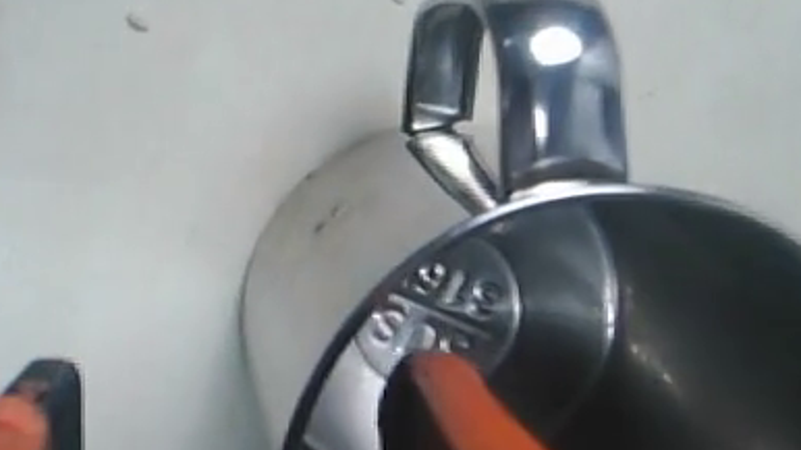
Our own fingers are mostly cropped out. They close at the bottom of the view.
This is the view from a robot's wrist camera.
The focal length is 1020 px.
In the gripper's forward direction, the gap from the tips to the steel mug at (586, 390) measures 5.5 centimetres.
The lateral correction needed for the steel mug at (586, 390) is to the right.
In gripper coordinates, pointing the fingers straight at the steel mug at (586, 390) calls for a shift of 6.1 centimetres right and 3.1 centimetres down.
